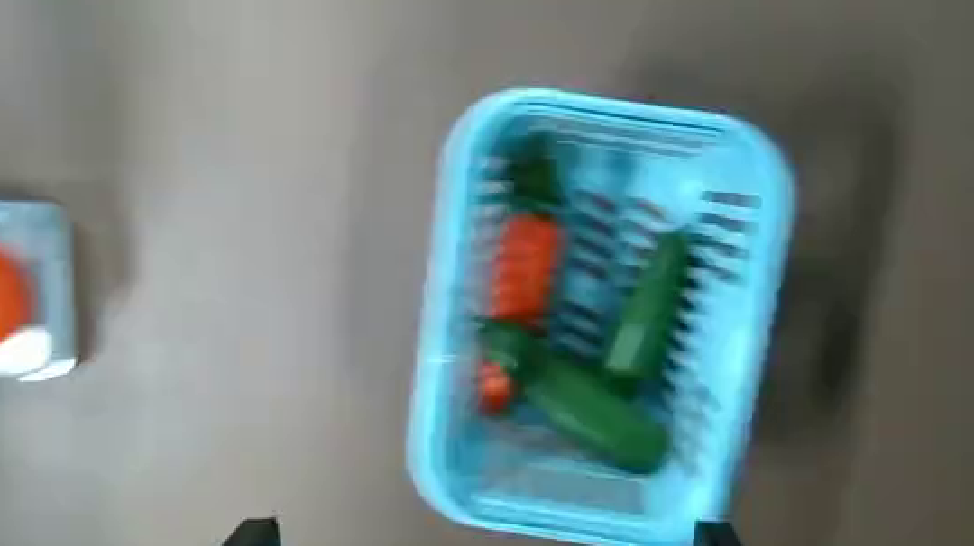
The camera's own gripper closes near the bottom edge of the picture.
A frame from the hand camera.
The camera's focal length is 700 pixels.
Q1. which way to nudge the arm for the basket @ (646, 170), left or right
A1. right

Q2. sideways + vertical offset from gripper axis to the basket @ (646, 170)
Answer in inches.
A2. right by 3.9, up by 3.8

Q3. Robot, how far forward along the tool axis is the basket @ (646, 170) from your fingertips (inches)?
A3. 16.3

